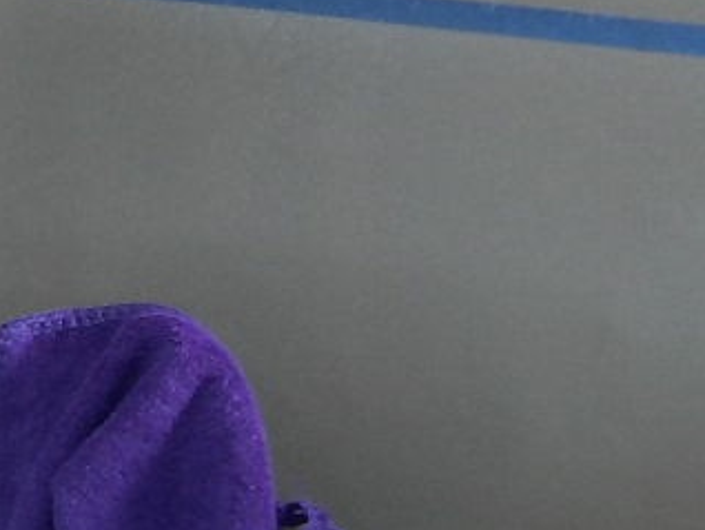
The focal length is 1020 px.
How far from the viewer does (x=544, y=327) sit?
11.45 inches

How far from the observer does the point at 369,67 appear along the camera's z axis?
30.2 centimetres

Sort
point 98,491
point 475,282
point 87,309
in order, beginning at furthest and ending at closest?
1. point 475,282
2. point 87,309
3. point 98,491

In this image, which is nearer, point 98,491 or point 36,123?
point 98,491

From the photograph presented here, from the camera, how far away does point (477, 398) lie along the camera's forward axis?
284mm

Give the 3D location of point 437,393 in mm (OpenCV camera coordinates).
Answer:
(23, 35, 283)

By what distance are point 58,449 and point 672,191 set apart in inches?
7.24

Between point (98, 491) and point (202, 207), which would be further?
point (202, 207)

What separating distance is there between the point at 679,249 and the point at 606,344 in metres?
0.035

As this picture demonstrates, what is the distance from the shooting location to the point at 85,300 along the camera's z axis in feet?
0.909

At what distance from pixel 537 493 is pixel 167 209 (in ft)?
0.411

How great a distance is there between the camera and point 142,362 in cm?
26.1

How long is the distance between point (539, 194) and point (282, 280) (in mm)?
77

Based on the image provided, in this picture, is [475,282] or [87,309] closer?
[87,309]

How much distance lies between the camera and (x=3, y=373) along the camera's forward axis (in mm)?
260

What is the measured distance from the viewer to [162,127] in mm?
291

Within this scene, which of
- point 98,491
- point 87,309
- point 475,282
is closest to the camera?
point 98,491

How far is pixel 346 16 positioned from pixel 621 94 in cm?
8.3

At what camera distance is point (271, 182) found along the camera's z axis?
29.1 centimetres

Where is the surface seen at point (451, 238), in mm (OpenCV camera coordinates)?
(27, -8, 293)

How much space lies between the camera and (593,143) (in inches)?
11.98

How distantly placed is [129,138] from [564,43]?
0.130 m

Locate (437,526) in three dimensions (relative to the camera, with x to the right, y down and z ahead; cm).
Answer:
(2.2, 6.8, 27.6)
